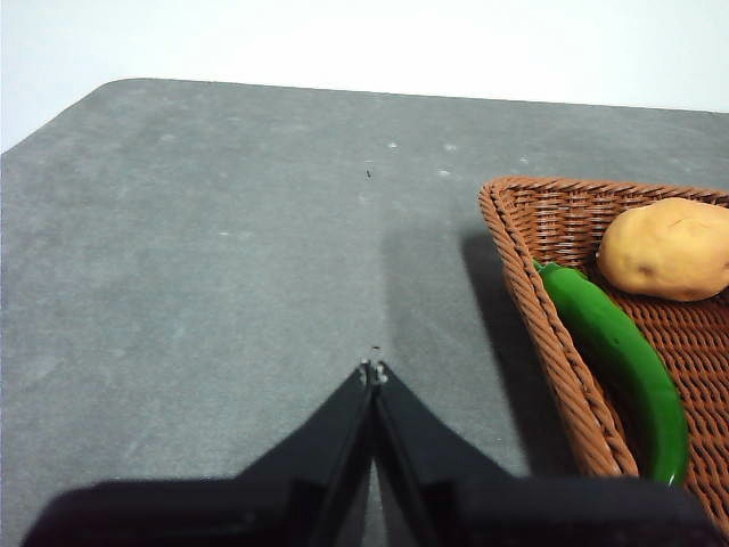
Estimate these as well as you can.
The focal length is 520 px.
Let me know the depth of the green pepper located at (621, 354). 256 mm or so.
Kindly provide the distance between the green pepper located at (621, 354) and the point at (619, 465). I'd say 89 mm.
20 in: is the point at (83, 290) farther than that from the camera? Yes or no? no
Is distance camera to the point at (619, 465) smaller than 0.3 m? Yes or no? yes
